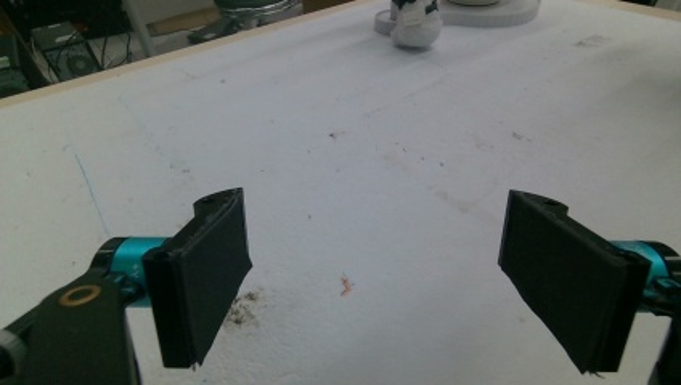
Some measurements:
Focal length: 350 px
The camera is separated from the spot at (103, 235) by 21.5 cm.
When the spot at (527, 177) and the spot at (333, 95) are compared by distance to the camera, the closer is the spot at (527, 177).
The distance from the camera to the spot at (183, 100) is 33.4 cm.
